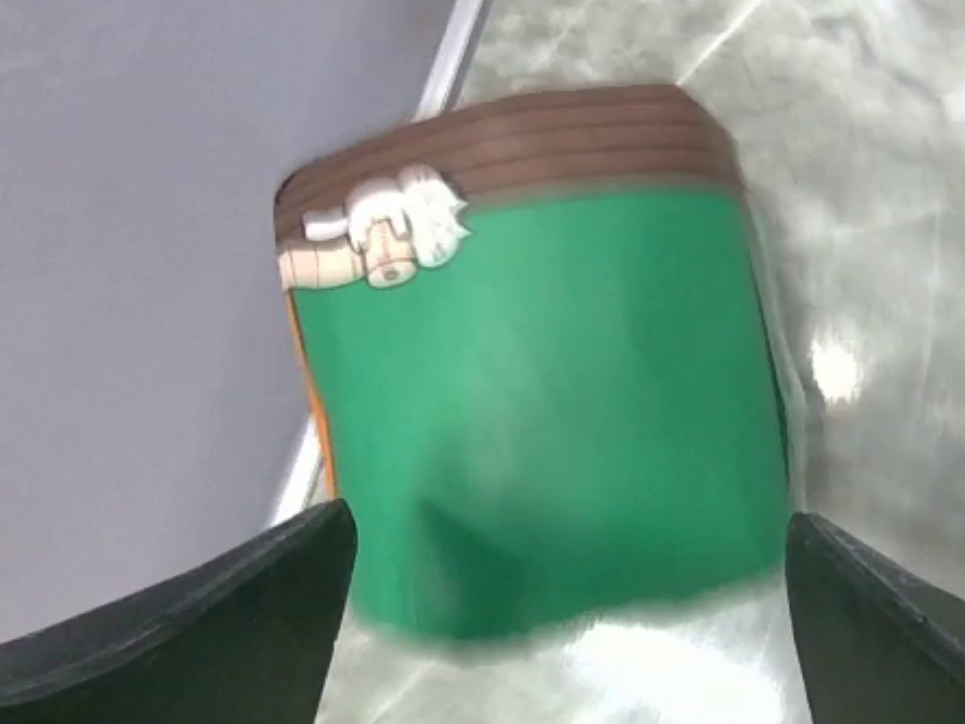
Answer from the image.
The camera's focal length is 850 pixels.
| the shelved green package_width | 10.2 centimetres |
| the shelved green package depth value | 16.9 centimetres |
